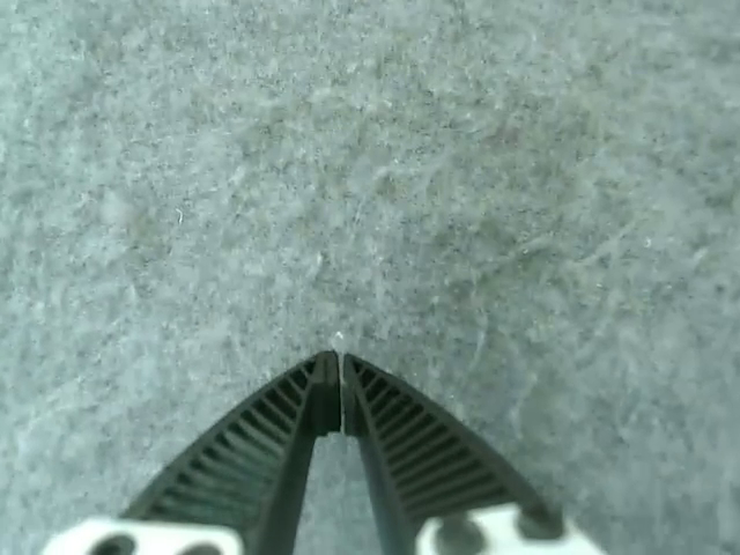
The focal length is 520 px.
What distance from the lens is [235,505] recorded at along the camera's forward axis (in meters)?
0.083

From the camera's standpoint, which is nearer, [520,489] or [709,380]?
[520,489]

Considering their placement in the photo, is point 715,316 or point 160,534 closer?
point 160,534

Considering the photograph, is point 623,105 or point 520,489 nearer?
point 520,489

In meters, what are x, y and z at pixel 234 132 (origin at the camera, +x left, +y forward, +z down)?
(0.039, 0.163, -0.044)

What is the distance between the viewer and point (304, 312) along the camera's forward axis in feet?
0.510

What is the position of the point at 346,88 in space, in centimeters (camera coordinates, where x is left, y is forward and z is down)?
(0.4, 16.5, -5.8)

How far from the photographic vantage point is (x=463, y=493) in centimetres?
8.4

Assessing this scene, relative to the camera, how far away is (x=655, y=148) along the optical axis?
161 mm

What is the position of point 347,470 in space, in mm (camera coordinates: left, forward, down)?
(3, 148, 56)

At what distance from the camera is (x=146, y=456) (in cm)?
15.0

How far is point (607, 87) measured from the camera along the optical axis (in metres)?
0.163

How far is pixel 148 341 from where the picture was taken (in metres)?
0.155

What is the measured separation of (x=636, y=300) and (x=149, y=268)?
14.4 centimetres

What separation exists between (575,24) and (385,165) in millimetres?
75

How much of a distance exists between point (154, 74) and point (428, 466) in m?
0.144

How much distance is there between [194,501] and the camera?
0.084m

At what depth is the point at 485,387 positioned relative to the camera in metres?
0.150

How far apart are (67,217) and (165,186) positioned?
31 millimetres

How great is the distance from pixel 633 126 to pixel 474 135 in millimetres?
48
